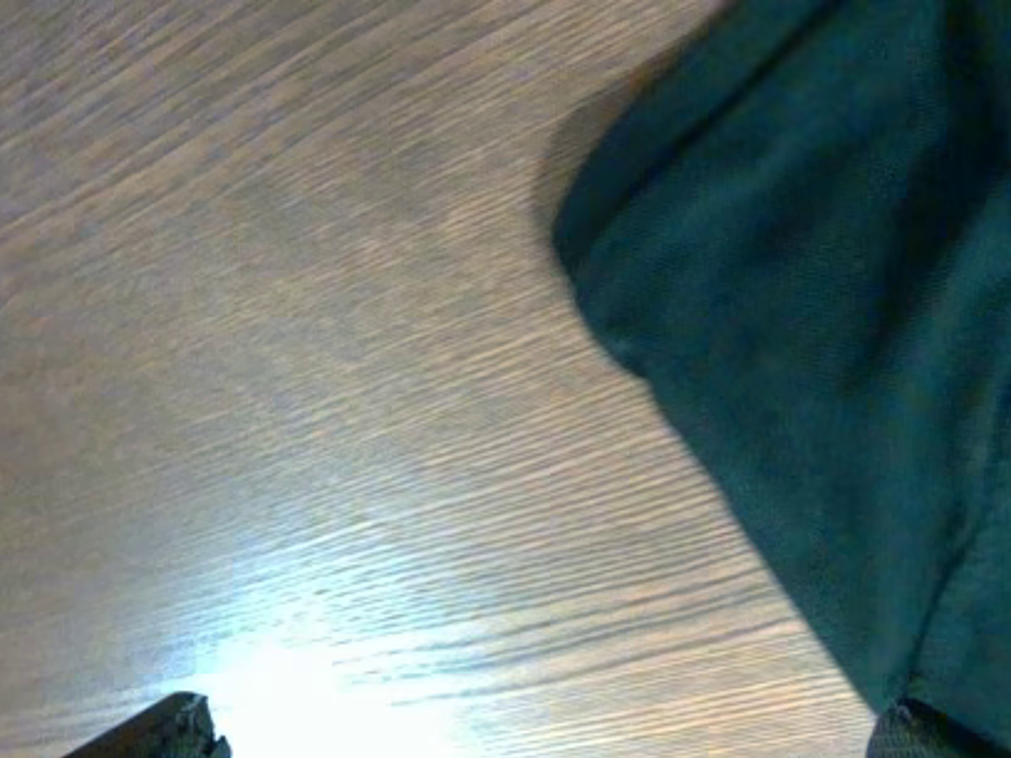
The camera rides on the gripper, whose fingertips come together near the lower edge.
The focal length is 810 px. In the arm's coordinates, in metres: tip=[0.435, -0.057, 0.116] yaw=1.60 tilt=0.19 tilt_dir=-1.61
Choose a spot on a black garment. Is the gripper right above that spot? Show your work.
Black garment: at (932, 199)
Spot straight below the gripper: (638, 389)
Offset right in the picture ≈ 0.058 m
Offset up in the picture ≈ 0.049 m
Picture right, in the arm's axes = (cos(yaw), sin(yaw)) = (cos(1.60), sin(1.60)) = (-0.029, 1.000)
Picture up, in the arm's axes = (-sin(yaw), cos(yaw)) = (-1.000, -0.029)
Move = offset right × picture right + offset up × picture up = 0.058 × (-0.029, 1.000) + 0.049 × (-1.000, -0.029) = (-0.051, 0.057) m
Goal = tip + move = (0.435, -0.057) + (-0.051, 0.057) = (0.384, 0.000) m
Length of the move = √((-0.051)² + 0.057²) = 0.076 m
Lined up (within 0.02 m)? 0.076 ≥ 0.02, so no
